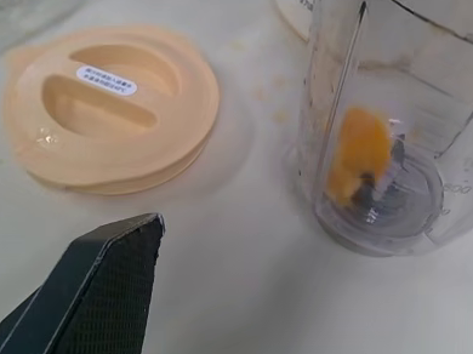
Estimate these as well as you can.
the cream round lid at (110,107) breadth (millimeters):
126
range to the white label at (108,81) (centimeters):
28.6
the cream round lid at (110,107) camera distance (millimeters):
286
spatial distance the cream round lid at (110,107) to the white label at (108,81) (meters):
0.015
